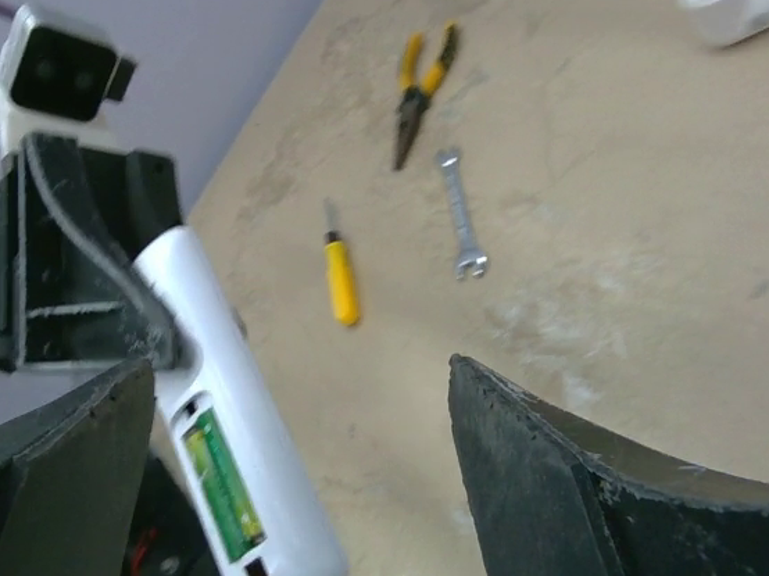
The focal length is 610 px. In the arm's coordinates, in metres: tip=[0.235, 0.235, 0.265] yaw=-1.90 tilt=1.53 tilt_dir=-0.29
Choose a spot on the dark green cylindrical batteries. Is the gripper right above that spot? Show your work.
Dark green cylindrical batteries: pixel (218, 476)
Spot straight below the gripper: (663, 560)
Offset right in the image: about -0.060 m
Offset up in the image: about -0.004 m
Image right, in the arm's axes = (cos(yaw), sin(yaw)) = (cos(-1.90), sin(-1.90)) = (-0.323, -0.946)
Image up, in the arm's axes = (-sin(yaw), cos(yaw)) = (0.946, -0.323)
Move = offset right * image right + offset up * image up = -0.060 * (-0.323, -0.946) + (-0.004) * (0.946, -0.323) = (0.016, 0.058) m
New position = tip + move = (0.235, 0.235) + (0.016, 0.058) = (0.251, 0.293) m
Length of the move = sqrt(0.016^2 + 0.058^2) = 0.060 m
Lined up (within 0.02 m)? 0.060 >= 0.02, so no
